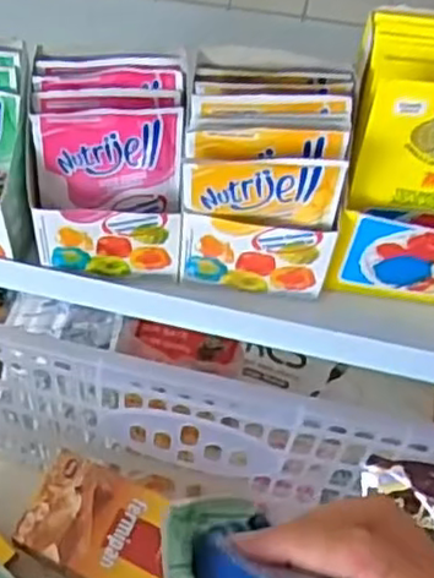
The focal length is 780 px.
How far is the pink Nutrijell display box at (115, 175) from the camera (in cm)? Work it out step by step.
Opposite edges: (107, 52), (105, 275)
Real size: about 12.3 cm
Size in pixels = sqrt((107 - 105)^2 + (275 - 52)^2) = 223 px
Distance = focal length * real size / size in pixels = 780 * 12.3 / 223 = 43.0 cm
